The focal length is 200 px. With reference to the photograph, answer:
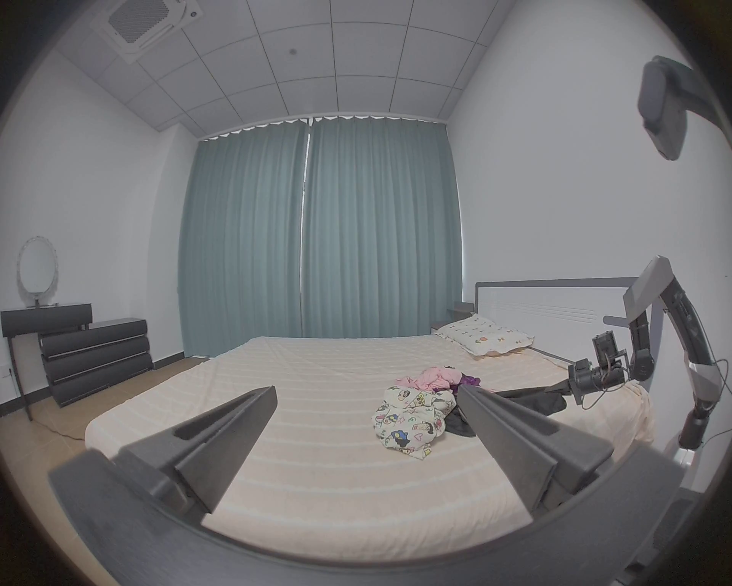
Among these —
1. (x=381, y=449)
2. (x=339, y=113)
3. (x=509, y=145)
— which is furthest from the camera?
(x=339, y=113)

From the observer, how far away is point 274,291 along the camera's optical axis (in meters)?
1.945

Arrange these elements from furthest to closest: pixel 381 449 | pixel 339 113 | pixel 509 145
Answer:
pixel 339 113 > pixel 509 145 > pixel 381 449

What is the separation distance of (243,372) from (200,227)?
205.3cm

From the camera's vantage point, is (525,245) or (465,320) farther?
(465,320)

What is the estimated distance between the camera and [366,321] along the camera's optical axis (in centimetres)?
199.2

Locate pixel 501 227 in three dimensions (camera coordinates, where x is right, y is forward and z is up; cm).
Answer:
(107.3, 132.7, 51.5)

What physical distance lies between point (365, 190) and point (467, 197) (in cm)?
107.3

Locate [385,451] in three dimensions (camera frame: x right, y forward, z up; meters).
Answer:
(0.055, 0.433, -0.417)

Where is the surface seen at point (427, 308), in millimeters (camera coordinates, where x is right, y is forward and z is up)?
(657, 2029, -167)

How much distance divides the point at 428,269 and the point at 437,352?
3.433ft

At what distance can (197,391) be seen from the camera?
2.007 feet

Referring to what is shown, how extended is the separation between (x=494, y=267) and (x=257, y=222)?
2.334 metres

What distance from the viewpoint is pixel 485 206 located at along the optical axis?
1511 millimetres

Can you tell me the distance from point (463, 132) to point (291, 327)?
2787 millimetres

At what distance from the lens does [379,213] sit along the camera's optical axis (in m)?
1.959

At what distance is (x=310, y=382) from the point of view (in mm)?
828

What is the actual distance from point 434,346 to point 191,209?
3053 millimetres

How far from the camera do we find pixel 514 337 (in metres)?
1.057

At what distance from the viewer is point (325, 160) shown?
1.912m

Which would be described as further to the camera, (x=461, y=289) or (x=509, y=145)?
(x=461, y=289)

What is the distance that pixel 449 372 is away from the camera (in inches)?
26.59
